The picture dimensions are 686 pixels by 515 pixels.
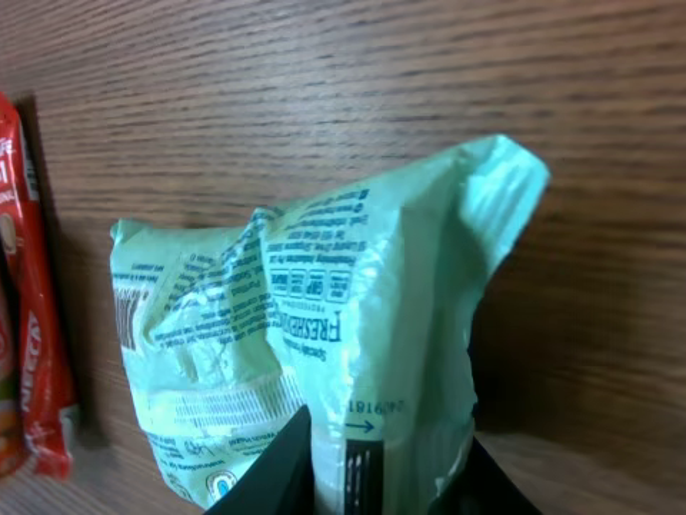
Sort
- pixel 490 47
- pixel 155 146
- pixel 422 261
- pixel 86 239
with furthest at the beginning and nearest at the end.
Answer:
pixel 86 239 → pixel 155 146 → pixel 490 47 → pixel 422 261

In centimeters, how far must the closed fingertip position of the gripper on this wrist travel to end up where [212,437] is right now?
3.7

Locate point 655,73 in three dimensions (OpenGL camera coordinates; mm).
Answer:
(53, 31, -74)

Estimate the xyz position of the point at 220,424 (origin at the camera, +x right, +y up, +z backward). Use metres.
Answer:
(-0.026, -0.036, -0.102)

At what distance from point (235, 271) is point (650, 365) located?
81mm

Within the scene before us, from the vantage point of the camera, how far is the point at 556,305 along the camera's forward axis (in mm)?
88

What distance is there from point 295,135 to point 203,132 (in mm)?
33

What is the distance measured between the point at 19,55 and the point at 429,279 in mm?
198

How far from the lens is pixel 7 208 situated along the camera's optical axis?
19.0cm

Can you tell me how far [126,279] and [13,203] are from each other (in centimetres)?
10.6

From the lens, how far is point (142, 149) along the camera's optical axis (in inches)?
5.97

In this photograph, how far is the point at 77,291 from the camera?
18.7 centimetres

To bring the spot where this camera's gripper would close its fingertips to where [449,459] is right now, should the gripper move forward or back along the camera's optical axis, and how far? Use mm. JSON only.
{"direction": "back", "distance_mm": 28}

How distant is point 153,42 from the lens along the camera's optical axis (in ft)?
0.462

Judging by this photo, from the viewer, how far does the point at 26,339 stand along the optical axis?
19.5 centimetres

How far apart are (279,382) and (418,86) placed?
68 millimetres

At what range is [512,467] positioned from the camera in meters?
0.099

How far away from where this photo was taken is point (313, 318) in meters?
0.068

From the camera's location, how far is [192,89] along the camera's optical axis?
0.444 feet

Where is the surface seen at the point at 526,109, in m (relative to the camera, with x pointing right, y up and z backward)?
(0.035, 0.028, -0.086)

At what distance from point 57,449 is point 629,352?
0.676 feet

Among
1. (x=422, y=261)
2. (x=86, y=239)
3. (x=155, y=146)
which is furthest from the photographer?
(x=86, y=239)

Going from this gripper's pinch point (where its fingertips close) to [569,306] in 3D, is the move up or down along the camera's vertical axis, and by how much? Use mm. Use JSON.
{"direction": "up", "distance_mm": 25}

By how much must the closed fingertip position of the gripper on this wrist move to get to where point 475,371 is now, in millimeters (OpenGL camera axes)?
(22, 10, -5)

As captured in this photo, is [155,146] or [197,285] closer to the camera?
[197,285]

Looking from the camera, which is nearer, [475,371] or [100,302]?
[475,371]
